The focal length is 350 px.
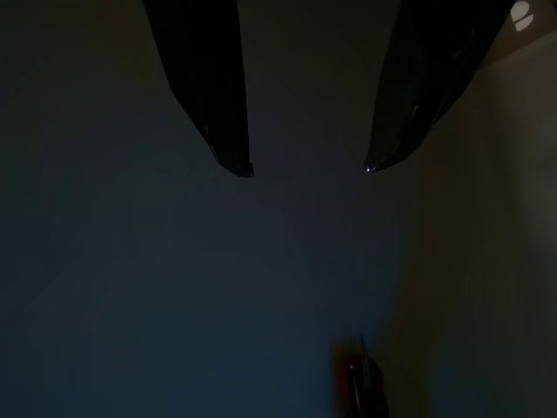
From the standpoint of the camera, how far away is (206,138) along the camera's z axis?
0.282ft

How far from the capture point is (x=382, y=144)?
0.099 meters

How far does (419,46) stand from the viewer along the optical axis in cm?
7.2

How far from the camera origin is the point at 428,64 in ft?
0.230

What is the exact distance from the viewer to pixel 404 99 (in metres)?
0.082
